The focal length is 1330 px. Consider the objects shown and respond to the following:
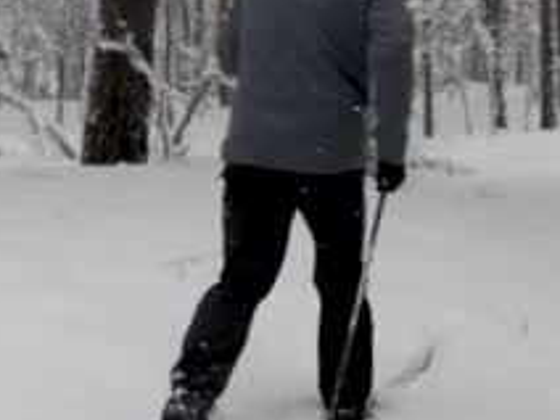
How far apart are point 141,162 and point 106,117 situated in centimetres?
51

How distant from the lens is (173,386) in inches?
209

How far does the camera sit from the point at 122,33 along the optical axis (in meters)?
10.9

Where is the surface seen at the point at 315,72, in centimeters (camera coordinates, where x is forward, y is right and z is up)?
(542, 14, 56)

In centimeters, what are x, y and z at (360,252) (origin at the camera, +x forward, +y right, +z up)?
(551, 33, -17)

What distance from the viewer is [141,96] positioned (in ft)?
36.6

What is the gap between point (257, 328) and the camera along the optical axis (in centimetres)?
717

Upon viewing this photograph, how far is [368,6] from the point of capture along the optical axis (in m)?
5.45

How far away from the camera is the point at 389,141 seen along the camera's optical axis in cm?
535

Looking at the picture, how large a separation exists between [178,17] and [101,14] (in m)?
43.5

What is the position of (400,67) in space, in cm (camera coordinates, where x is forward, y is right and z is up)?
(534, 48, 57)

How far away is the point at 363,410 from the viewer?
5.78 metres

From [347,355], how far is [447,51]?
4251 cm

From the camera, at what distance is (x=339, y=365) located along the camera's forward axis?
562cm

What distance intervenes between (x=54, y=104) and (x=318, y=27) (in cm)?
4828

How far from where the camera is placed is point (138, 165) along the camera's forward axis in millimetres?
11128
